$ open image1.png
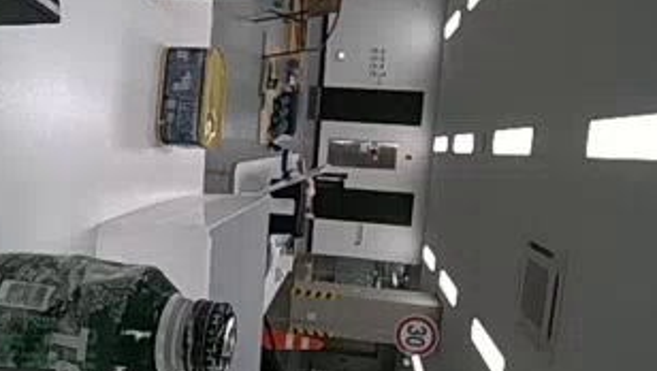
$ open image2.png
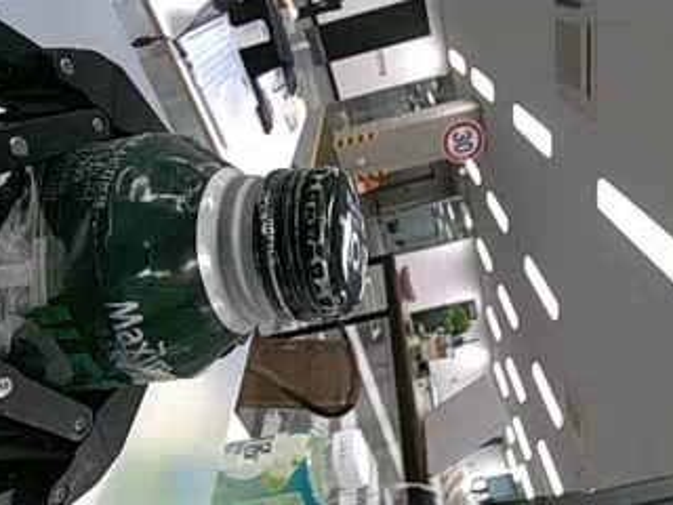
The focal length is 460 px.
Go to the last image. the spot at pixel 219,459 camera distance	334 mm
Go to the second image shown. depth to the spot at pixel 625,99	3066 mm
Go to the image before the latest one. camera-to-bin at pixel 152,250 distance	336 mm
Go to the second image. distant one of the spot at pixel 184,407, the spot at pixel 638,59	The spot at pixel 638,59
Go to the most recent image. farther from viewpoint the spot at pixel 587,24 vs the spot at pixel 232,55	The spot at pixel 587,24
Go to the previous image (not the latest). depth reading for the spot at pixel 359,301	8661 mm
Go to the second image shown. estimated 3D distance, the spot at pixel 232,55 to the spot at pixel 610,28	3046 mm
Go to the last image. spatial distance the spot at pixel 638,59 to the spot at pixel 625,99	324 mm
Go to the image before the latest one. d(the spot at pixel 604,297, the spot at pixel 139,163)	3613 mm
